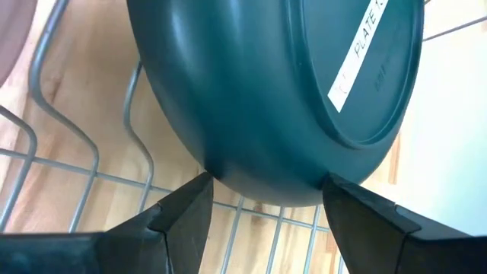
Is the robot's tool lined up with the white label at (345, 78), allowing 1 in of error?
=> No
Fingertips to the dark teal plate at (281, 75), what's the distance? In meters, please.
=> 0.050 m
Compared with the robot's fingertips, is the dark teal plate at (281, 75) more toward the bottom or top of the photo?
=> Top
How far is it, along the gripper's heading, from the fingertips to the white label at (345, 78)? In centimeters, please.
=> 2.1 cm
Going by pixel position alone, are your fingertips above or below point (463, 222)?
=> Above
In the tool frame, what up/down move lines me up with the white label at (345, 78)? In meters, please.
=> Up by 0.043 m
